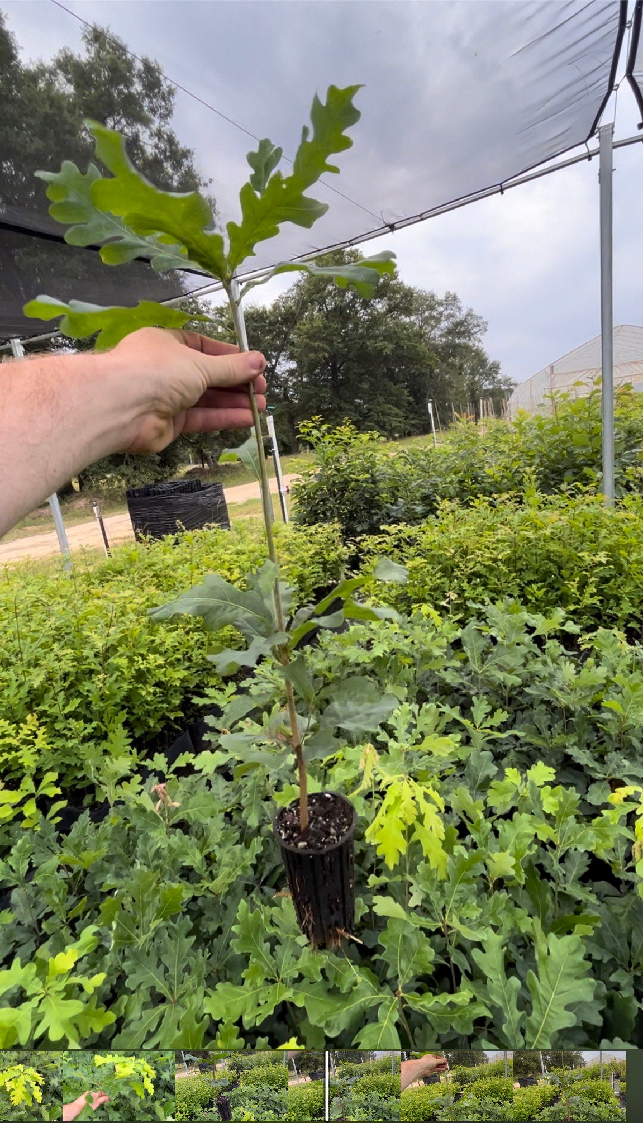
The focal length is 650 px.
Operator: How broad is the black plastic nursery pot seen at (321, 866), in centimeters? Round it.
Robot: Looks like 6 centimeters.
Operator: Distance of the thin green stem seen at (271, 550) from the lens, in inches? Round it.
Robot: 20 inches.
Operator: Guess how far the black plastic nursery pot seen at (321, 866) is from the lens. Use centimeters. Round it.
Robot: The camera is 55 centimeters from the black plastic nursery pot seen at (321, 866).
